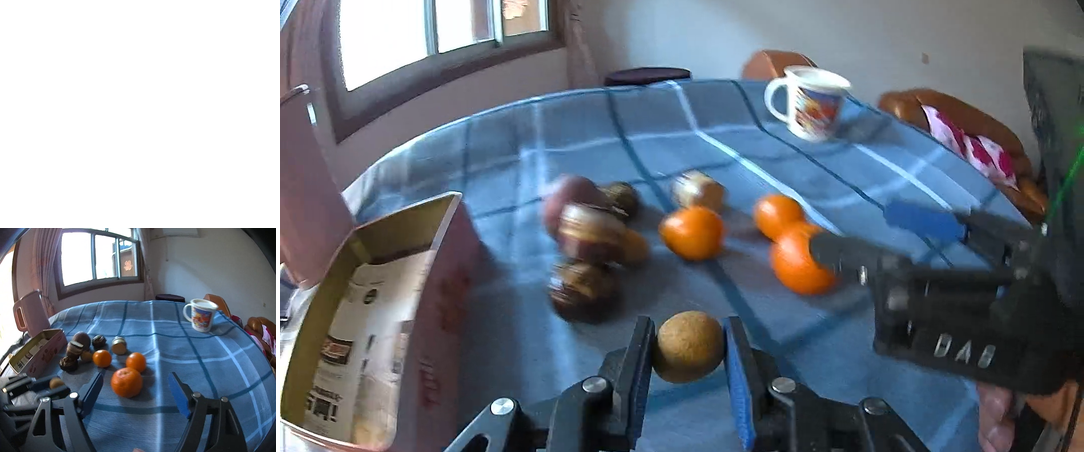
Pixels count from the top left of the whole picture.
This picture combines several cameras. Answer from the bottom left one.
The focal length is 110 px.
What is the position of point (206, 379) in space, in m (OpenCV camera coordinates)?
(0.136, 0.063, 0.159)

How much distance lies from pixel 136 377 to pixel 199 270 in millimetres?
2538

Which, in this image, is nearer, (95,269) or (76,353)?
(76,353)

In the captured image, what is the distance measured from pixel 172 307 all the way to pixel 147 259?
225.1cm

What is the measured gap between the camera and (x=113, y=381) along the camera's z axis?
144mm

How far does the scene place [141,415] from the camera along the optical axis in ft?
0.399

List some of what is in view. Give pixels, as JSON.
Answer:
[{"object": "window", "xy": [96, 257]}]

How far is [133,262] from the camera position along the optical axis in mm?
1805

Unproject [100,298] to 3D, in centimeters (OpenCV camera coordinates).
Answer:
(-51.2, -71.1, 141.4)

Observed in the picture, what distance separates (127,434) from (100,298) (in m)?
1.632

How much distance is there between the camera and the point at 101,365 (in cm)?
19.0

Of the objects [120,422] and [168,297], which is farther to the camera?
[168,297]

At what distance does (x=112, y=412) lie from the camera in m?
0.127

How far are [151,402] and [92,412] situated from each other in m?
0.090

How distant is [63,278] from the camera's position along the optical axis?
852 mm

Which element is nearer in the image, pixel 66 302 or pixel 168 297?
pixel 66 302

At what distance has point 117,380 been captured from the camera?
0.457 feet

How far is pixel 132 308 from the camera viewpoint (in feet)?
1.336
